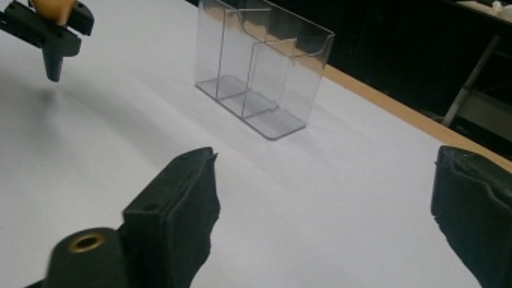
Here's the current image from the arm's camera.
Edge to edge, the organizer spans 130 mm.
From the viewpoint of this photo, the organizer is 276 mm away.
